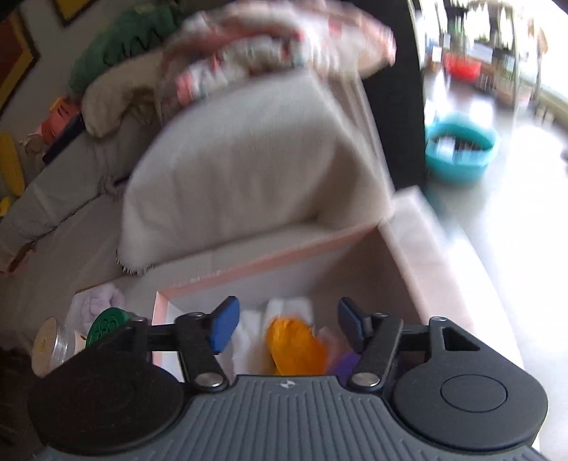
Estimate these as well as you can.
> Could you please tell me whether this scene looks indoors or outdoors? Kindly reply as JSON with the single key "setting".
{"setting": "indoors"}
> Length of the straight line joining the sofa cushion located at (241,170) and the box located at (270,262)? Tell me briefly.
Around 9.6 centimeters.
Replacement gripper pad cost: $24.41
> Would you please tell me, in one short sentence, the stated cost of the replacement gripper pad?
The replacement gripper pad costs $24.41.
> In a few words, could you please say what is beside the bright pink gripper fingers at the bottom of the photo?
The gripper fingers are actually black.
> Between the box located at (270,262) and the sofa cushion located at (241,170), which is nearer the lens? Tell me briefly.
Closer: the box
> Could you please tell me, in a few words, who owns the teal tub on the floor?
Sorry, the photo can't show that.
